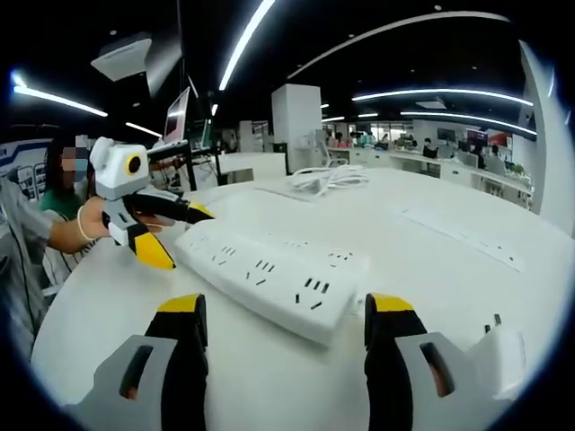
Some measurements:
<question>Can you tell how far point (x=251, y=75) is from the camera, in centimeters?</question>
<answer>roughly 349.3 cm</answer>
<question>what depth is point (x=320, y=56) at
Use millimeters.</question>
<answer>roughly 2629 mm</answer>
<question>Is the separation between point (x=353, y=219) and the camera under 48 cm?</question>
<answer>yes</answer>
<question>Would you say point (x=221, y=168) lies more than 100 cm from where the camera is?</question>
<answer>yes</answer>
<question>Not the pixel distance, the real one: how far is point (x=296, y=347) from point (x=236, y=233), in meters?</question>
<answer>roughly 0.130 m</answer>
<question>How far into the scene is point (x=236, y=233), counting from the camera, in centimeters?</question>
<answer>roughly 19.7 cm</answer>
